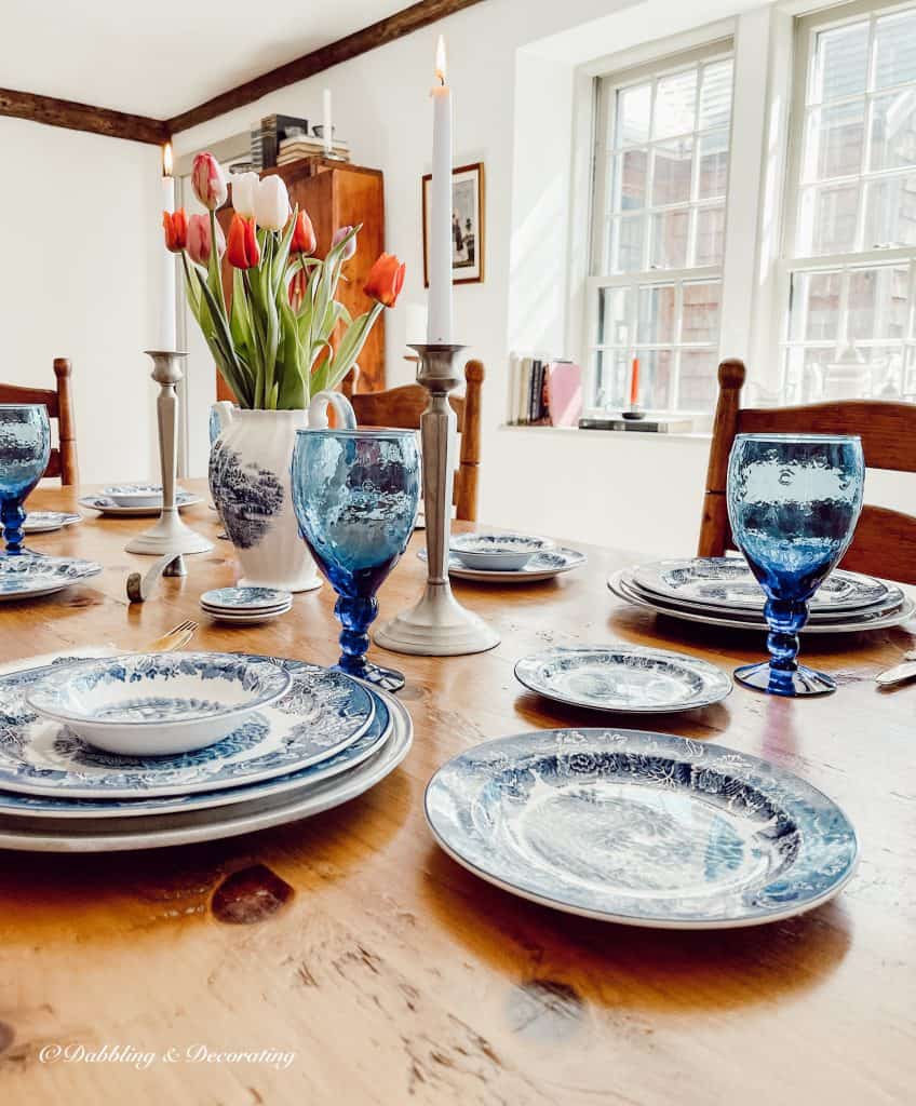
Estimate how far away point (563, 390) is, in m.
3.75
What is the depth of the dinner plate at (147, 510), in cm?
150.3
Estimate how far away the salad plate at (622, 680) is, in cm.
68.0
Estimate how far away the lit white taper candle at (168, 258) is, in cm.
120.4
